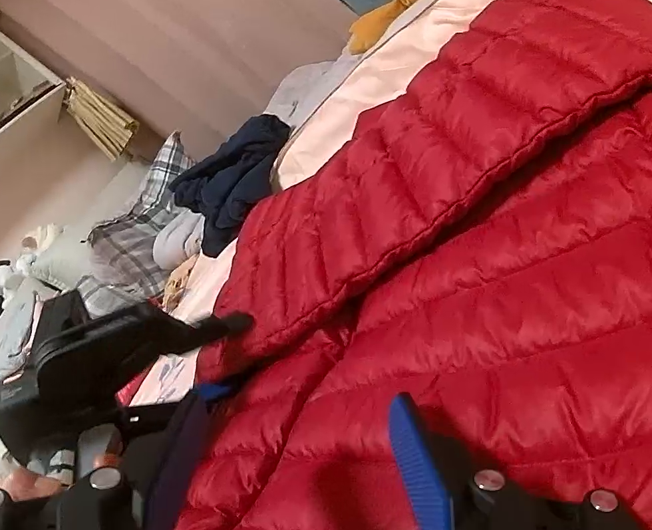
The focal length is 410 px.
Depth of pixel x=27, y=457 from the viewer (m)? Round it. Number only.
0.17
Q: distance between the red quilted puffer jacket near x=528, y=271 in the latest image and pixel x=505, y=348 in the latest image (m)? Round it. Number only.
0.03
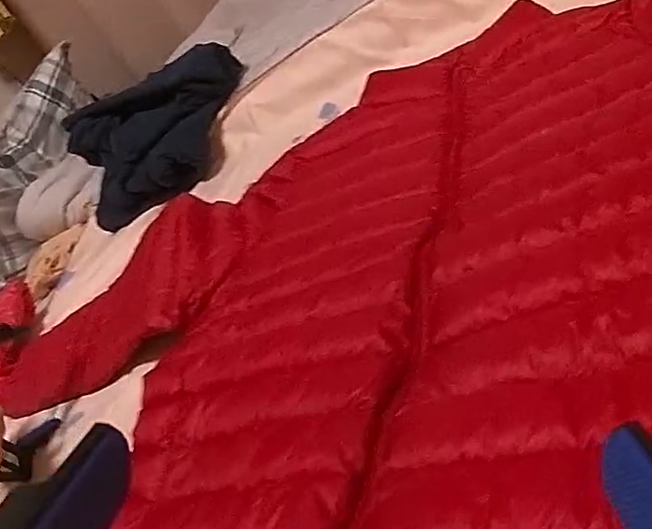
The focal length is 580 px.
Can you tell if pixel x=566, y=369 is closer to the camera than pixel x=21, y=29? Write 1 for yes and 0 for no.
1
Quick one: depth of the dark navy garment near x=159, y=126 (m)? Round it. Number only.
0.78
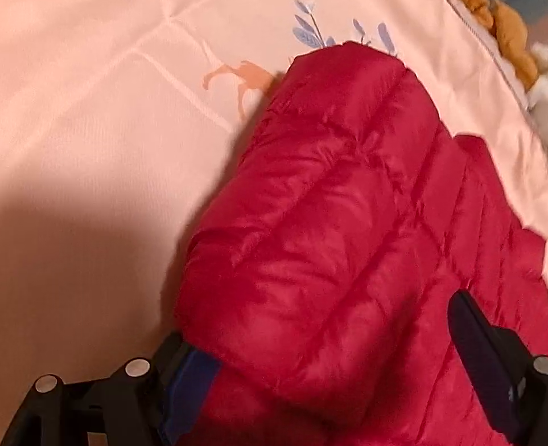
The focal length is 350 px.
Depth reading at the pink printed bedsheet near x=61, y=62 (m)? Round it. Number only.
0.12
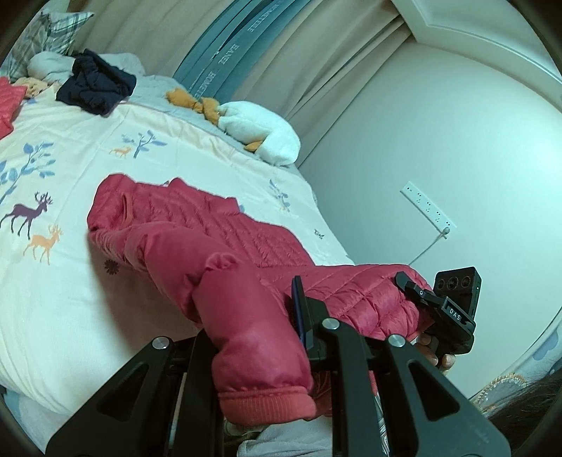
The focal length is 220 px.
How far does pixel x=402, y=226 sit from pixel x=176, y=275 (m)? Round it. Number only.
1.23
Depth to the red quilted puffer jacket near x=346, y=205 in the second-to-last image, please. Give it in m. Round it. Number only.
0.12
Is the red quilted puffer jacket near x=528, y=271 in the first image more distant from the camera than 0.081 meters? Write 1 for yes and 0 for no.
1
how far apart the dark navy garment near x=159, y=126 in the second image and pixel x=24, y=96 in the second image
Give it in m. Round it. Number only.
0.77
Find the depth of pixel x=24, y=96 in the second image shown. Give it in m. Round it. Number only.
1.28
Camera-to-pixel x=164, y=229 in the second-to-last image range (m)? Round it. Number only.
0.13
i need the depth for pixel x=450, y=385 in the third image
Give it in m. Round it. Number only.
0.13
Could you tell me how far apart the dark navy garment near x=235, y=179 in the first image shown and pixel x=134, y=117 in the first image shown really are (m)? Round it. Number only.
1.24
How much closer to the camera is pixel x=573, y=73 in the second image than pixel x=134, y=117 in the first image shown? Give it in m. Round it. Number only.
1.33
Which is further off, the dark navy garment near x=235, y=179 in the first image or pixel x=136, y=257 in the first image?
pixel x=136, y=257 in the first image
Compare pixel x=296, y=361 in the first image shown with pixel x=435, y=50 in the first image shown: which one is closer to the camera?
pixel x=296, y=361 in the first image shown
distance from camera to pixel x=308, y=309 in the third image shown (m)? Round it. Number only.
0.11
